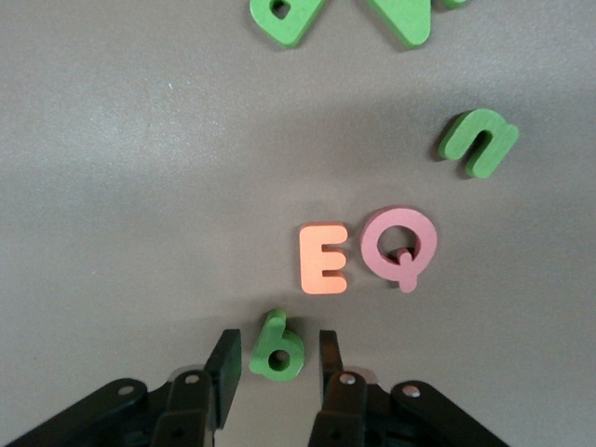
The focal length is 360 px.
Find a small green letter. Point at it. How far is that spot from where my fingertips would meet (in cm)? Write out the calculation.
Where the fingertips would meet: at (278, 363), depth ≈ 16.4 cm
Small green letter: at (277, 349), depth ≈ 17.8 cm
Forward = object depth - fingertip depth = 17.8 - 16.4 = 1.4 cm
Right of the fingertips ≈ -0.1 cm
Down from the fingertips ≈ -0.2 cm
Total distance = sqrt(forward^2 + right^2 + down^2) = sqrt(1.4^2 + (-0.1)^2 + (-0.2)^2) = 1.4 cm
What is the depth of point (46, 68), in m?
0.149
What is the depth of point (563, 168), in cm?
15.4
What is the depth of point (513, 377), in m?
0.181
